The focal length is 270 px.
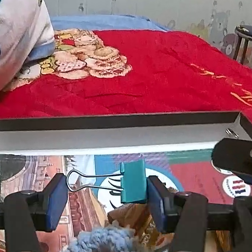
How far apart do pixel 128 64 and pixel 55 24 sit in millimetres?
382

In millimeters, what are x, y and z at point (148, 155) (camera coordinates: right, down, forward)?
(23, 30, 275)

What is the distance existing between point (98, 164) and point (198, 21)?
1.285 m

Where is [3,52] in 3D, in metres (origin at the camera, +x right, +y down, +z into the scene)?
(-0.156, -0.093, 0.313)

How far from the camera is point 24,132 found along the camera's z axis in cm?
26.3

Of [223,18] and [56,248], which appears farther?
[223,18]

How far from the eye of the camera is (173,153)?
281 mm

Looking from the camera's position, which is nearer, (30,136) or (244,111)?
(30,136)

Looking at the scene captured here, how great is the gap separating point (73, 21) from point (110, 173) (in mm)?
683

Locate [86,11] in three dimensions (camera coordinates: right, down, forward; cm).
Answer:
(-16.2, -48.3, 107.4)

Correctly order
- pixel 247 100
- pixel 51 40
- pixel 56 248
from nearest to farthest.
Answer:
1. pixel 56 248
2. pixel 247 100
3. pixel 51 40

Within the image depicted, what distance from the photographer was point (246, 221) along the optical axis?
0.258ft

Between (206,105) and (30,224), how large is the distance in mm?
335

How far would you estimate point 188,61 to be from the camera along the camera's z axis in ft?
1.743

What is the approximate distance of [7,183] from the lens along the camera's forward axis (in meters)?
0.228

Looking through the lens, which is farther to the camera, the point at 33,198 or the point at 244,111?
the point at 244,111

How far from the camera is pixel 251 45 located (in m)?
1.576

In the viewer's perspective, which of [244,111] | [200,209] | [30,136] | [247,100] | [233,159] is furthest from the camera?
[247,100]

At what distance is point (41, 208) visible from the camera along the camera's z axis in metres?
0.096

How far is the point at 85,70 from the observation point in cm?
45.3

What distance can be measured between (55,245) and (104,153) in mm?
111

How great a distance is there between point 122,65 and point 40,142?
0.265 meters

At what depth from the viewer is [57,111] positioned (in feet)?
1.136
